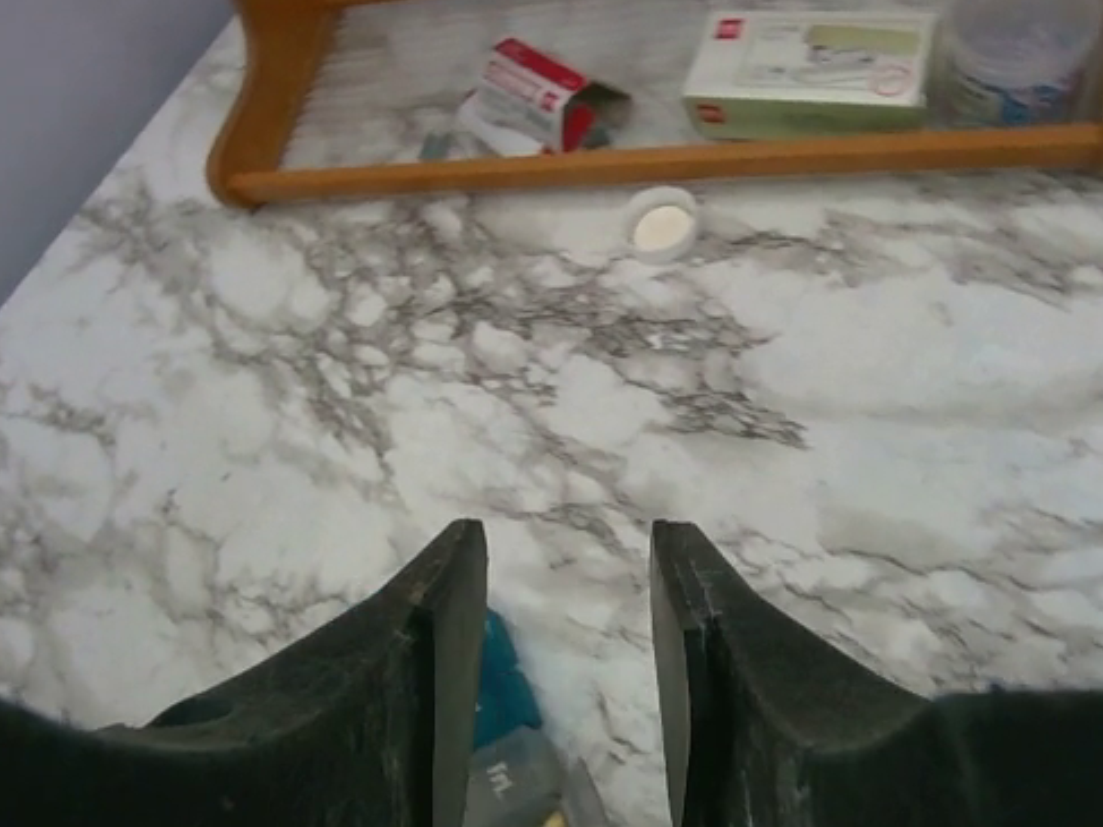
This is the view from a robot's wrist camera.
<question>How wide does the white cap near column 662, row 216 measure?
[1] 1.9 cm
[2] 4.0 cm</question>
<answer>2</answer>
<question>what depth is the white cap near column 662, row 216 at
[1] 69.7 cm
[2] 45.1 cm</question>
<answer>2</answer>
